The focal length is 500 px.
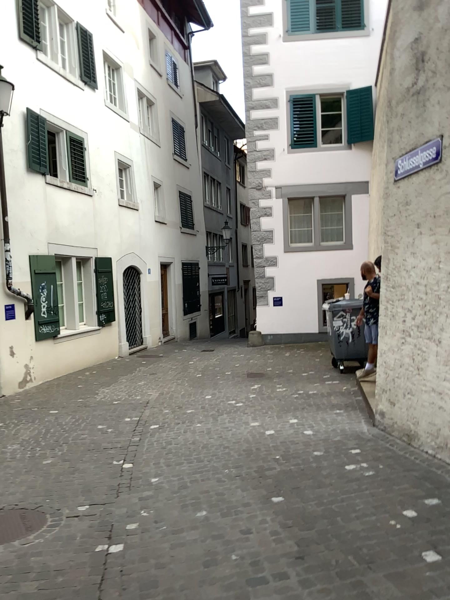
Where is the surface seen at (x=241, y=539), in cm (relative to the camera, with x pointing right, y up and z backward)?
(11, -152, -307)

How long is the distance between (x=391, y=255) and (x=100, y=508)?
135 inches

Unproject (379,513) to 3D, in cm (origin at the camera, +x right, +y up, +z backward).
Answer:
(103, -146, -331)

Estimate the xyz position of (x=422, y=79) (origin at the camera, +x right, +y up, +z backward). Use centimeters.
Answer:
(179, 193, -450)

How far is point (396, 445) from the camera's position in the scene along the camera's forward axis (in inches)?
188

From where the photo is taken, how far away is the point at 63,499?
3959mm

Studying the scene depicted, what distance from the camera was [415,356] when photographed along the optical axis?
14.8 feet

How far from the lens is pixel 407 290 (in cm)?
466

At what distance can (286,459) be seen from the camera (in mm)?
4637

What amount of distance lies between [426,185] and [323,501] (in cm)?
280

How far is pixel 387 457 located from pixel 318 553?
190cm

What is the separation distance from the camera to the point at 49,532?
132 inches

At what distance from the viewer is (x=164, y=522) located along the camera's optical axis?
3420 mm

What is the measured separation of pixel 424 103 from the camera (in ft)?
14.6

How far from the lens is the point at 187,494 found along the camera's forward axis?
3928 mm
